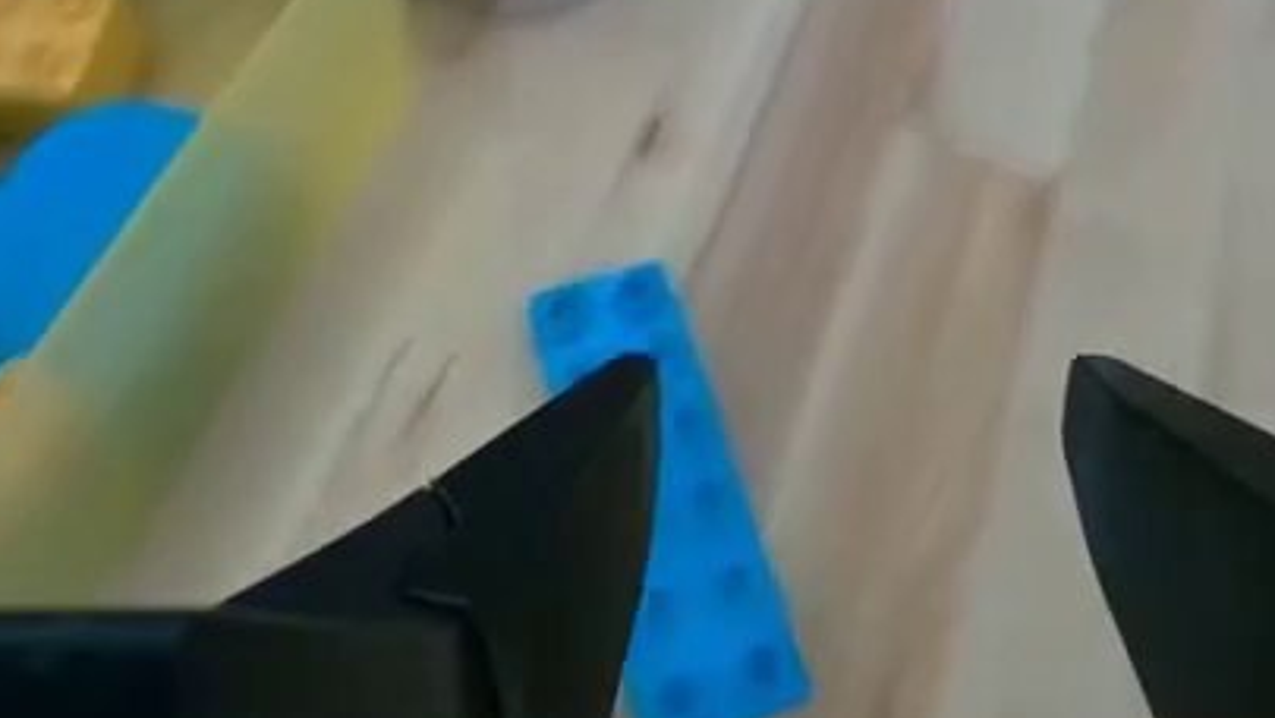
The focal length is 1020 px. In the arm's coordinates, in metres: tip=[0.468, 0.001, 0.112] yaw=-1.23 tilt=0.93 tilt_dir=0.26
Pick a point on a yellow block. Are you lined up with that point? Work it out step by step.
Yellow block: pixel (42, 45)
Spot straight below the gripper: (776, 629)
Gap right in the picture ≈ -0.170 m
Gap up in the picture ≈ 0.118 m
Picture right, in the arm's axes = (cos(yaw), sin(yaw)) = (cos(-1.23), sin(-1.23)) = (0.334, -0.942)
Picture up, in the arm's axes = (-sin(yaw), cos(yaw)) = (0.942, 0.334)
Move = gap right · picture right + gap up · picture up = -0.170 · (0.334, -0.942) + 0.118 · (0.942, 0.334) = (0.054, 0.200) m
Goal = tip + move = (0.468, 0.001) + (0.054, 0.200) = (0.522, 0.201) m
Distance to move = √(0.054² + 0.200²) = 0.207 m
Lined up (within 0.02 m)? 0.207 ≥ 0.02, so no
